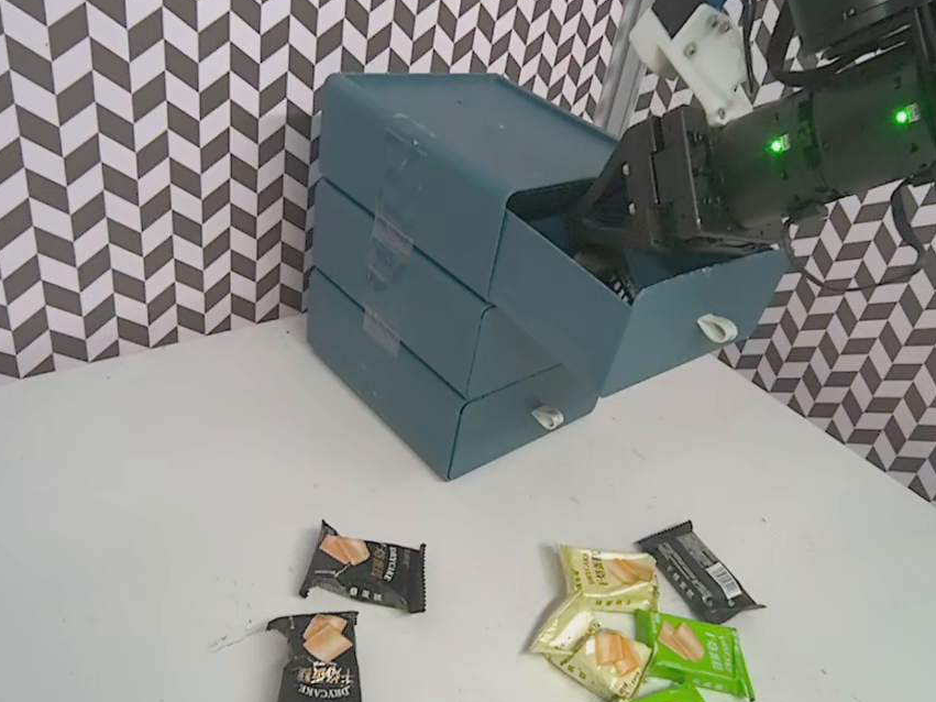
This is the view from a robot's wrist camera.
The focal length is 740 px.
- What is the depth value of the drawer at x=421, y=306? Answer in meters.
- It's 0.538 m away.
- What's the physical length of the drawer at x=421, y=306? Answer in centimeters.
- Probably 20.0 cm.
